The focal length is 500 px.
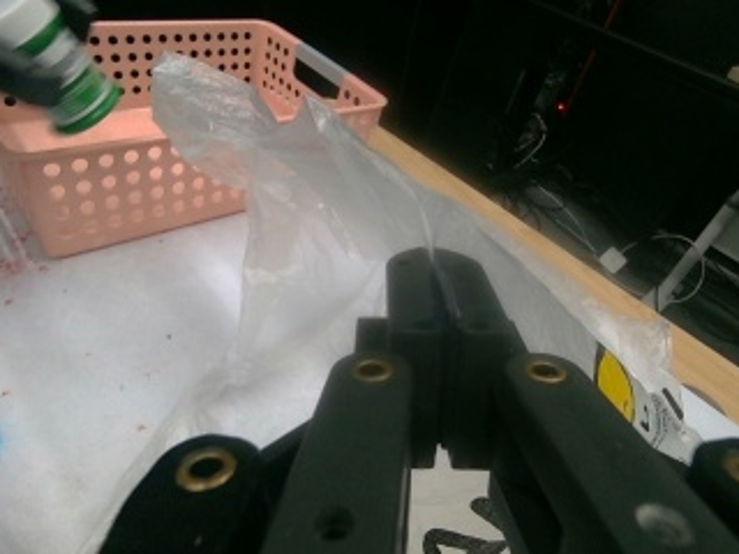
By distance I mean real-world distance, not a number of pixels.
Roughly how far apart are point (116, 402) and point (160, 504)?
0.25m

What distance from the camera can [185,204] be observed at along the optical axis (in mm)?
373

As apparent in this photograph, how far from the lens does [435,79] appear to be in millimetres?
1555

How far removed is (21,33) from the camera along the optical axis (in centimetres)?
21.1

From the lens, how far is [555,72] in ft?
5.63

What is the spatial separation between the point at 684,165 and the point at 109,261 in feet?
5.28

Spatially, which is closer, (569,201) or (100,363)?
(100,363)

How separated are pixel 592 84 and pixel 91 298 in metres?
1.88

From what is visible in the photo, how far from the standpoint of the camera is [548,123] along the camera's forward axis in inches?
71.81

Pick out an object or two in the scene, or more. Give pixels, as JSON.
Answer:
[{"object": "plastic bag", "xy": [294, 183]}]

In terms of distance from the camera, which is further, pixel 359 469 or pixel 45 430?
pixel 45 430

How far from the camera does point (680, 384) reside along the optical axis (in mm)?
377

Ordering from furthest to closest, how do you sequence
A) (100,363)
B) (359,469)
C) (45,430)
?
(100,363), (45,430), (359,469)

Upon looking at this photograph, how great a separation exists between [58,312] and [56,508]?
0.12 metres

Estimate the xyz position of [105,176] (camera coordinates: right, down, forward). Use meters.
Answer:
(-0.165, -0.063, 0.319)

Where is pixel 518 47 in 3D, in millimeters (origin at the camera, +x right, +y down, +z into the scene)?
(428, -659, 1417)

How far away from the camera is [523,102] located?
1709mm

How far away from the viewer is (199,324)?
1.057ft
